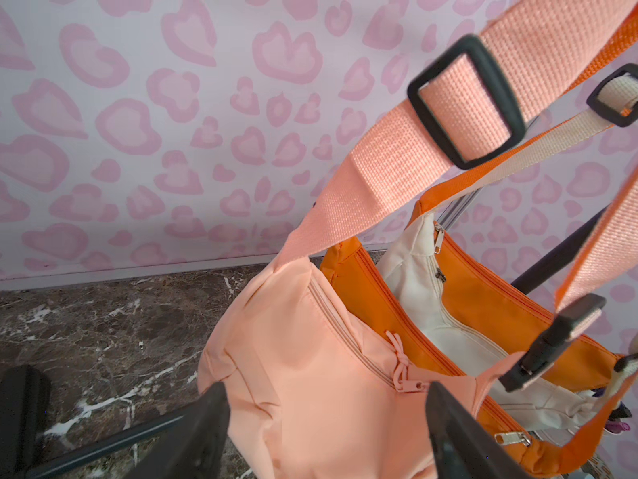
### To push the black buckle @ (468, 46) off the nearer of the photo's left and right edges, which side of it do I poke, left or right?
left

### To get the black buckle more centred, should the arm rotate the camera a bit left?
no

